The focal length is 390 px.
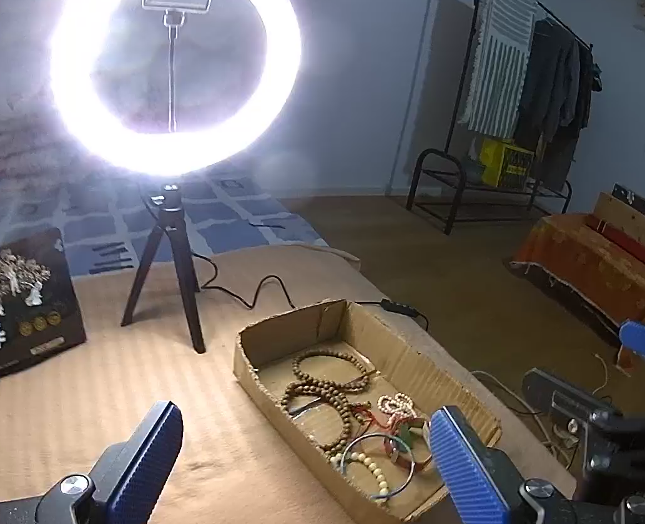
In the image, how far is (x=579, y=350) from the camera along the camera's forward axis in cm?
118.4

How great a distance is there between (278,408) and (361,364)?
0.540ft

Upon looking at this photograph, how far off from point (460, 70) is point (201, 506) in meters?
2.567

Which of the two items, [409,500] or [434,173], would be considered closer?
[409,500]

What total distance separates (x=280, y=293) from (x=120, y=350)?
26.2 cm

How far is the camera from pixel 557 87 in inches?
70.81

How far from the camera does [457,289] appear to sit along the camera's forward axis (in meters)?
1.420

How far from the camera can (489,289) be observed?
4.803 ft

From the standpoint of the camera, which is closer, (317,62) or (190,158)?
(190,158)

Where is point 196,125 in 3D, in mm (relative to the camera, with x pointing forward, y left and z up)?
(383, 132, 150)

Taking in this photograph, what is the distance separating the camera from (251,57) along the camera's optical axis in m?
0.360

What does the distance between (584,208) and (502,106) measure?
1295 mm

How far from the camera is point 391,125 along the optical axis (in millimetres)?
2134

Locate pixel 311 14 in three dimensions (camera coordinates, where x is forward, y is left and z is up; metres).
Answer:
(1.577, 0.036, 1.200)

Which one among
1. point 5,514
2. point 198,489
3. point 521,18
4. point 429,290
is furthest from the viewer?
point 521,18

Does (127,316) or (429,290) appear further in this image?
(429,290)

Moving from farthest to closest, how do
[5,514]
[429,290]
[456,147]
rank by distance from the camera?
[456,147] > [429,290] > [5,514]

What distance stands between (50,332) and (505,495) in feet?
1.585

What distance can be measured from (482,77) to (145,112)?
1897 mm

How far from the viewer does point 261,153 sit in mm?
1840

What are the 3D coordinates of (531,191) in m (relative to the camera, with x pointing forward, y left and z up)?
(2.512, -1.530, 0.553)

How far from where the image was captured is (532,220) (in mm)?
2589

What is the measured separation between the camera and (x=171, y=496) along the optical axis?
0.905 feet
